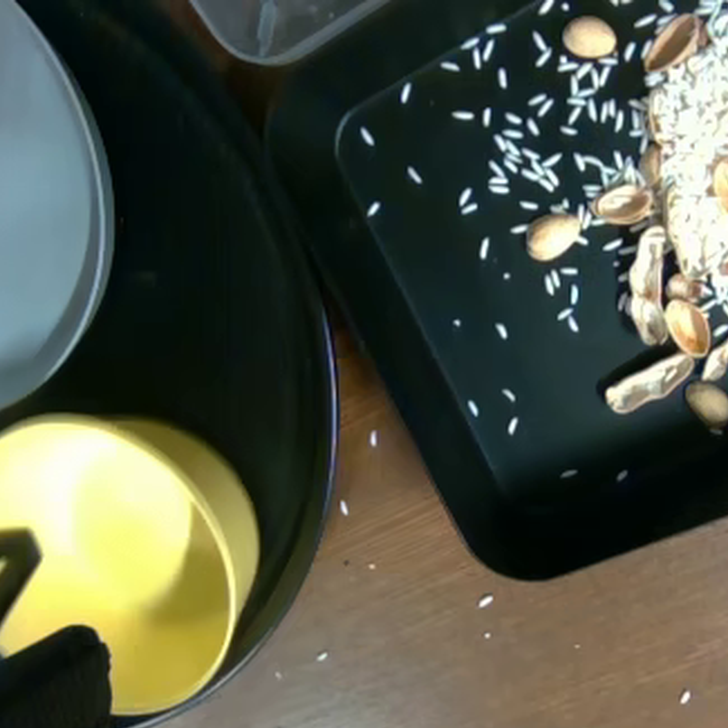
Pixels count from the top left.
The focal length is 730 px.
- the small yellow bowl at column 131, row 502 along-axis offset from the gripper tips: 8 in
- gripper lateral delta to the small yellow bowl: 6 in to the left
